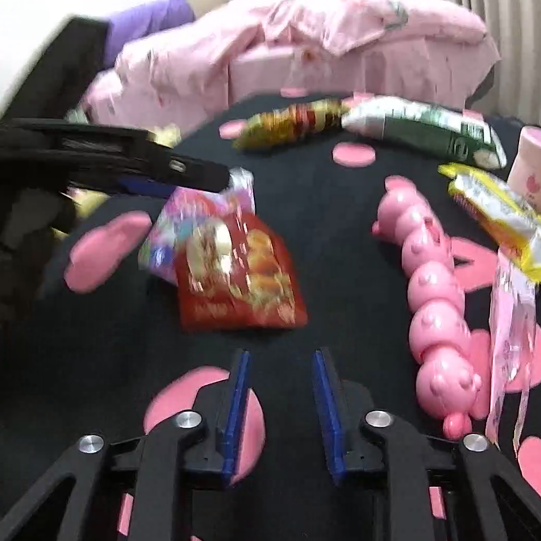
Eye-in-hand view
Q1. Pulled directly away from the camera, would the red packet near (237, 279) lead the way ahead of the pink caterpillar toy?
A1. Yes

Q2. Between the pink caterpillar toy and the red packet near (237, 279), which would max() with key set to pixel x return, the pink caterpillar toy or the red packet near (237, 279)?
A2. The pink caterpillar toy

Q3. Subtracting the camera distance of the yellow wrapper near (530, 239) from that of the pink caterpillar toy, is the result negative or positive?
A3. Negative

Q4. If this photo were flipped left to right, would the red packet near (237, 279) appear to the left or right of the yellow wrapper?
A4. Right

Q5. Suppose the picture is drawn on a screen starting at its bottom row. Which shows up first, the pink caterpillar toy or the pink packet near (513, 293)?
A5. The pink caterpillar toy

